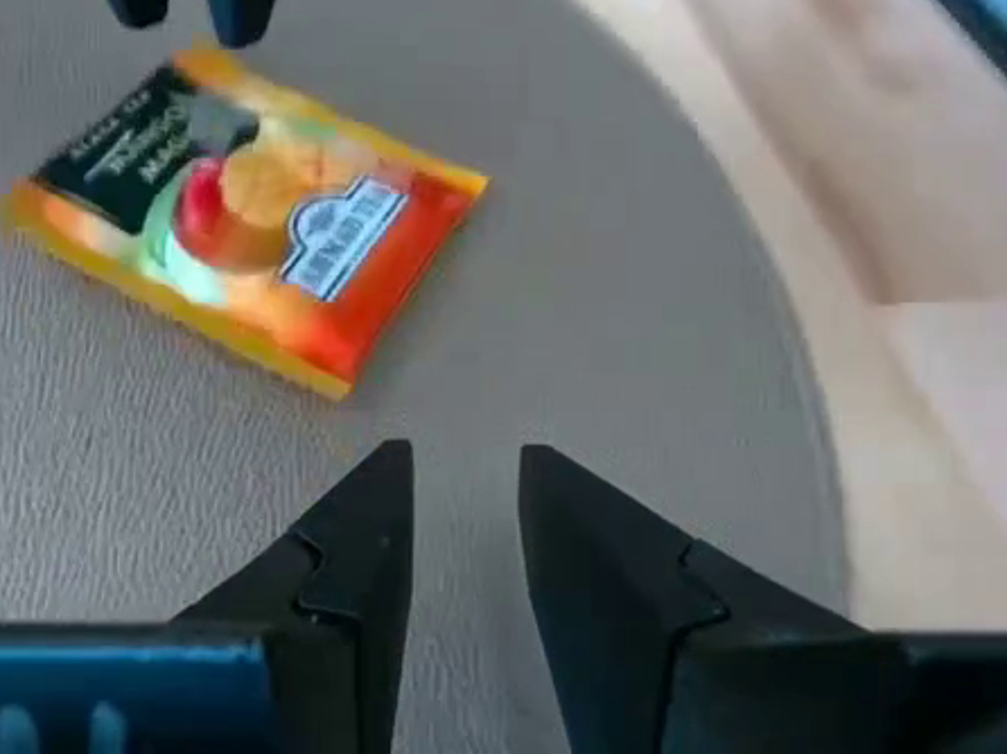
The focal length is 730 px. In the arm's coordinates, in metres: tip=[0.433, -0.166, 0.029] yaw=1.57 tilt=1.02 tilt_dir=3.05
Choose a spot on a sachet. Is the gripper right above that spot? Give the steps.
Sachet: at (251, 224)
Where the gripper would land: (458, 533)
Error right in the image ≈ -0.041 m
Error up in the image ≈ 0.057 m
Image right, in the arm's axes = (cos(yaw), sin(yaw)) = (cos(1.57), sin(1.57)) = (0.001, 1.000)
Image up, in the arm's axes = (-sin(yaw), cos(yaw)) = (-1.000, 0.001)
Move = error right · image right + error up · image up = -0.041 · (0.001, 1.000) + 0.057 · (-1.000, 0.001) = (-0.057, -0.041) m
Goal = tip + move = (0.433, -0.166) + (-0.057, -0.041) = (0.376, -0.207) m
Distance to move = √((-0.057)² + (-0.041)²) = 0.070 m
Lined up (within 0.02 m)? 0.070 ≥ 0.02, so no
